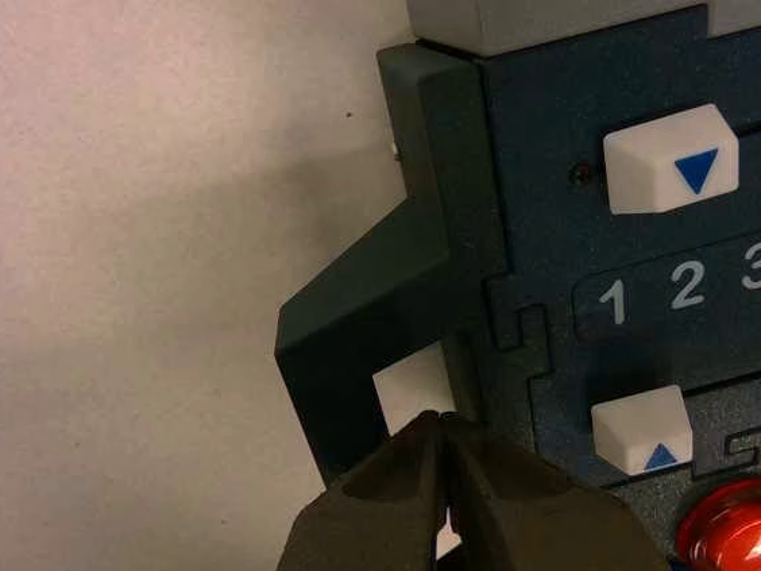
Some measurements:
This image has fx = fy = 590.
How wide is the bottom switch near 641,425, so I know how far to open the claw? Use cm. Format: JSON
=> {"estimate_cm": 1.9}
